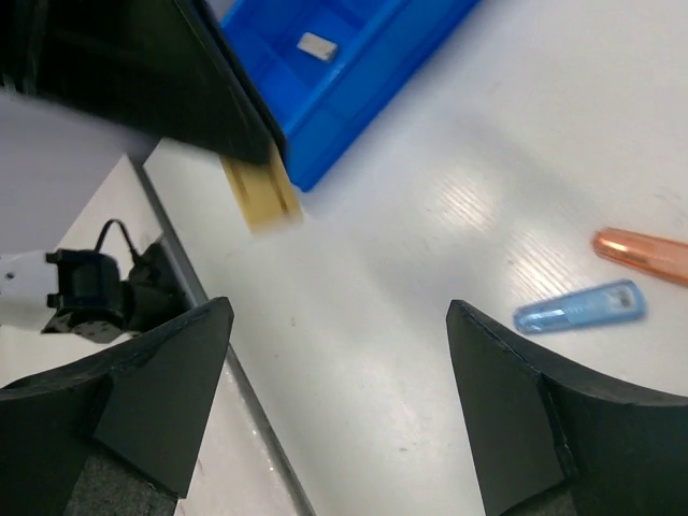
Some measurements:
(1) depth from camera for the bright blue tray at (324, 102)
A rough figure will do. Answer in a sentence.
Solution: The distance from the camera to the bright blue tray is 15 inches.
(2) Looking at the image, how far left or right of the fingertips is the bright blue tray? A rough figure will do. Answer in a sentence.
Solution: Laterally, the bright blue tray lies away from the gripper tips by 1 inch left.
(3) How should I move, left or right, to get my gripper in line with the orange capsule? Answer in a sentence.
Solution: The orange capsule lies to the gripper's right.
(4) Distance from the jaw tips to the orange capsule along the approach axis? A rough figure will do. Answer in a sentence.
Solution: The remaining forward travel before the fingers are even with the orange capsule is 4 inches.
